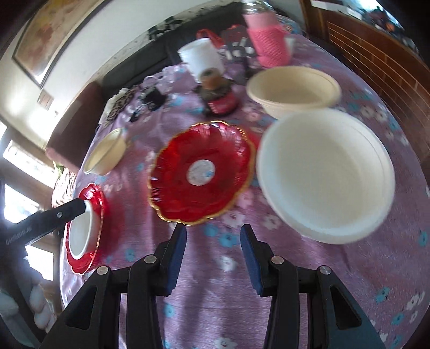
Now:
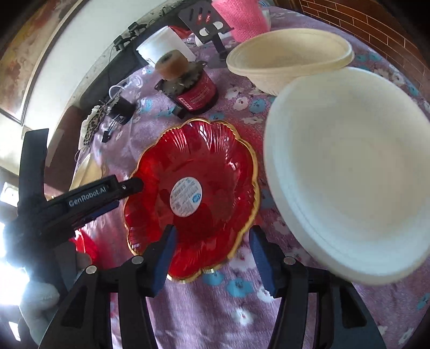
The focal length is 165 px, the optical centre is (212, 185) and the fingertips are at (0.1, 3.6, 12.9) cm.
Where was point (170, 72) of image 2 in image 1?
[209, 85]
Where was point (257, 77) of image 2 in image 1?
[266, 106]
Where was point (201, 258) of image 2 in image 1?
[205, 211]
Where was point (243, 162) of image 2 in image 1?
[246, 156]
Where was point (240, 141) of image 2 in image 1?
[247, 142]
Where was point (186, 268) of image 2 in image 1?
[191, 218]
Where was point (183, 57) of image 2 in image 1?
[220, 75]
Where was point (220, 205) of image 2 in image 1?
[225, 181]
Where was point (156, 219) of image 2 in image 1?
[174, 185]
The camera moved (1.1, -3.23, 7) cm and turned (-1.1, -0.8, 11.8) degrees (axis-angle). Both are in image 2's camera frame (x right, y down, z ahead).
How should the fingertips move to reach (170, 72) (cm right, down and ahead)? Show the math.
In image 1: (209, 85)
Lens distortion: too large to triangulate
Estimated depth ≈ 13.7 cm
Right of the camera ≈ -4.3 cm
Down from the camera ≈ -11.5 cm
From the fingertips = (right, down, depth) - fingertips = (-4.3, -11.5, 13.7) - (0.1, 3.6, 12.9) = (-4.4, -15.1, 0.8) cm
Between the fingers? no
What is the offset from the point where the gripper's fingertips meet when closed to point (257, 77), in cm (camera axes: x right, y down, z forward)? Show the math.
In image 1: (266, 106)
Lens distortion: too large to triangulate
Estimated depth ≈ 11.5 cm
Right of the camera ≈ 3.9 cm
Down from the camera ≈ -9.2 cm
From the fingertips = (right, down, depth) - fingertips = (3.9, -9.2, 11.5) - (0.1, 3.6, 12.9) = (3.8, -12.8, -1.4) cm
Between the fingers? no
